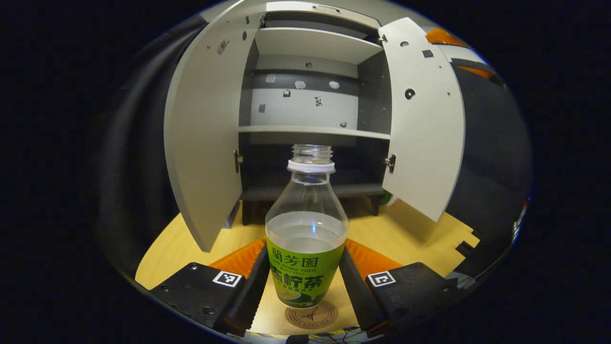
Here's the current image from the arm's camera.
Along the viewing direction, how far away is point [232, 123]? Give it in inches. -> 11.3 inches, roughly.
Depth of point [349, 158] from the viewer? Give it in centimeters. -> It's 64.6 centimeters away.
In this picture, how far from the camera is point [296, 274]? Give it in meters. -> Maybe 0.087 meters.
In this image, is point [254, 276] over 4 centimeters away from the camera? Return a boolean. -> true
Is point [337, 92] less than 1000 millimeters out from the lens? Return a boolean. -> true
